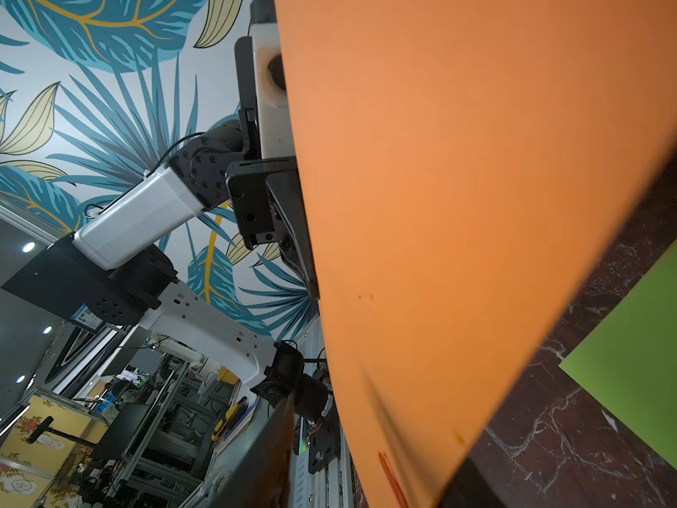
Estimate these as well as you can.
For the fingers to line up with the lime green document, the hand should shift 9.5 inches to the right.
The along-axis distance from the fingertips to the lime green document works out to 3.8 inches.
